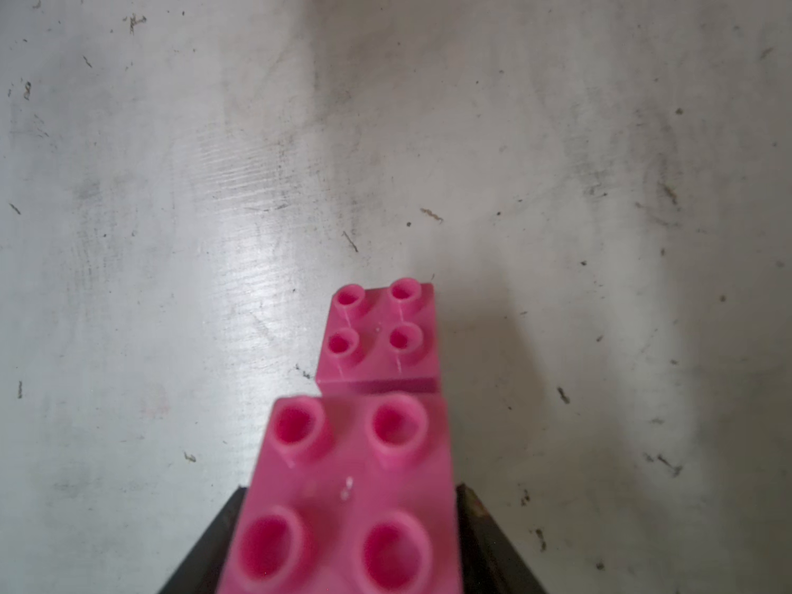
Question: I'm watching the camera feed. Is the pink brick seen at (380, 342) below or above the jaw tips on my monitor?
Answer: above

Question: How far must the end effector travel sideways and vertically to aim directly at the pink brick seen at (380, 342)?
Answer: right 5 millimetres and up 42 millimetres

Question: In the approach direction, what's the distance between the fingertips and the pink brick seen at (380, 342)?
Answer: about 13 millimetres

